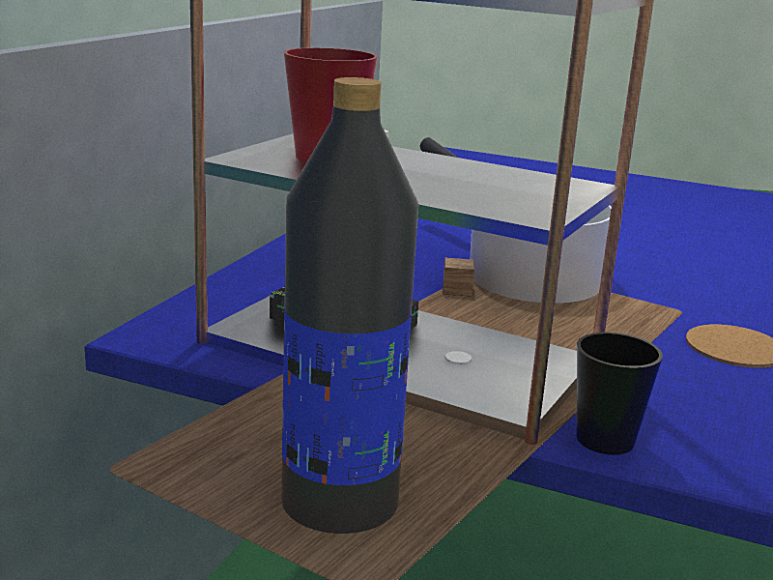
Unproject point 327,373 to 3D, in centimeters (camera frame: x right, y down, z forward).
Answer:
(-3.9, 5.6, 63.9)

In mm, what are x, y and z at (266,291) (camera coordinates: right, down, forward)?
(-139, 2, 1112)

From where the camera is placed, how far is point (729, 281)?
4.033 feet

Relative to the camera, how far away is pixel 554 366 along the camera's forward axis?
0.933 metres

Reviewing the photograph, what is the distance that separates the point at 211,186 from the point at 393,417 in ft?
2.613

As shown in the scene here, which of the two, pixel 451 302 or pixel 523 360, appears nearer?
pixel 523 360

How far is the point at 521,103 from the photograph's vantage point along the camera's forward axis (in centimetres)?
421.3

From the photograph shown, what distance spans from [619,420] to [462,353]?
7.86 inches

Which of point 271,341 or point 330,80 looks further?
point 271,341

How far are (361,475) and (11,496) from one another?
611 mm

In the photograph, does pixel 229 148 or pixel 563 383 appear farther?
pixel 229 148

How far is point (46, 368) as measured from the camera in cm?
112.2

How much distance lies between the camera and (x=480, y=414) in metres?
0.837

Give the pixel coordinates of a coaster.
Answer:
(732, 345)

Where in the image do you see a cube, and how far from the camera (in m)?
[458,276], 1.123 m

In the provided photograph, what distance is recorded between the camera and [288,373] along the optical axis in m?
0.663

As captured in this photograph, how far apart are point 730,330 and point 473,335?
30.0 cm

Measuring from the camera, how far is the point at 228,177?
89.5 centimetres

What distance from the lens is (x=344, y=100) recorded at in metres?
0.604
